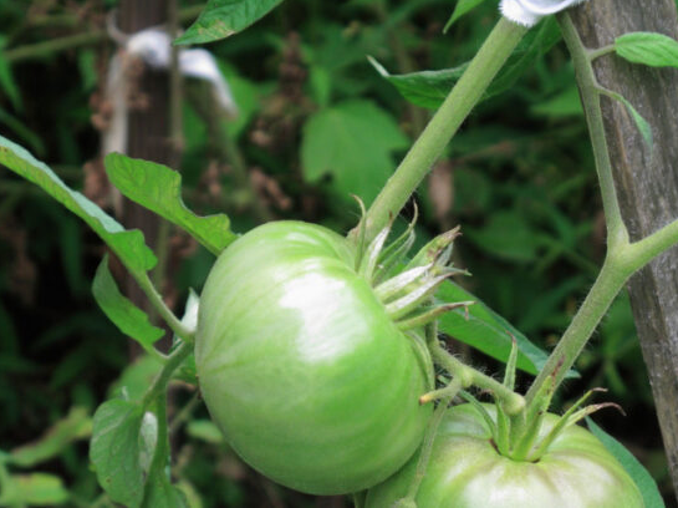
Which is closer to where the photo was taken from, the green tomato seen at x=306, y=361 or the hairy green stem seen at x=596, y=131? The green tomato.
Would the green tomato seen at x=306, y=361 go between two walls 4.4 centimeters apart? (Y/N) N.
